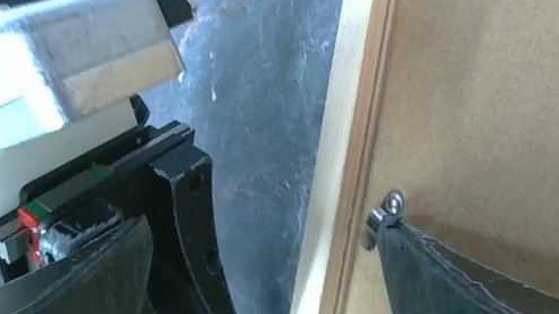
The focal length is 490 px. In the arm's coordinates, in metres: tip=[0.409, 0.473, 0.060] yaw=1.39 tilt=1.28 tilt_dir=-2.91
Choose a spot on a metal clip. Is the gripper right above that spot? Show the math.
Metal clip: pixel (393, 204)
Going straight down, the gripper lands at: (358, 232)
Error right in the image: about 0.015 m
Error up in the image: about 0.009 m
Image right, in the arm's axes = (cos(yaw), sin(yaw)) = (cos(1.39), sin(1.39)) = (0.180, 0.984)
Image up, in the arm's axes = (-sin(yaw), cos(yaw)) = (-0.984, 0.180)
Move = error right * image right + error up * image up = 0.015 * (0.180, 0.984) + 0.009 * (-0.984, 0.180) = (-0.006, 0.016) m
Goal = tip + move = (0.409, 0.473) + (-0.006, 0.016) = (0.403, 0.489) m
Distance to move = sqrt((-0.006)^2 + 0.016^2) = 0.017 m
Lined up (within 0.02 m)? 0.017 < 0.02, so yes
